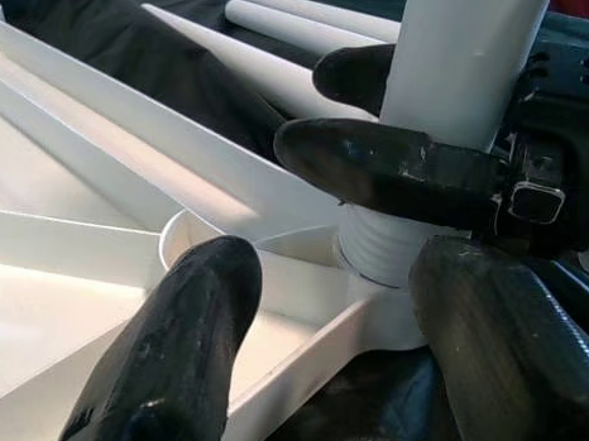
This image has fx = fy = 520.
1. So how far away from us is pixel (4, 172) in this picture?
The depth is 261 mm.
2. Pixel (54, 14) farther than pixel (309, 411) by?
By about 268 mm.
3. How far away does pixel (355, 364) sit from the point where this was shot?
Roughly 175 mm.
